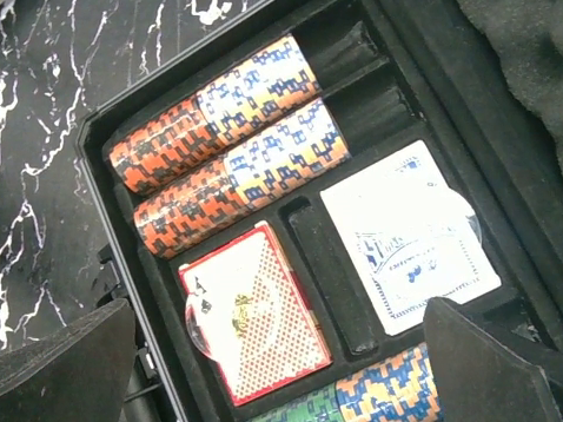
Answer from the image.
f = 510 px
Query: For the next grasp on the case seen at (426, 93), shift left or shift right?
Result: right
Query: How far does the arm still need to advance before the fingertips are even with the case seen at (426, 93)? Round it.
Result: 15 cm
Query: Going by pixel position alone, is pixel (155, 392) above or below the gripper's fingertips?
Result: below
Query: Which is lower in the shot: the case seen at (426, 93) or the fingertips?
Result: the fingertips
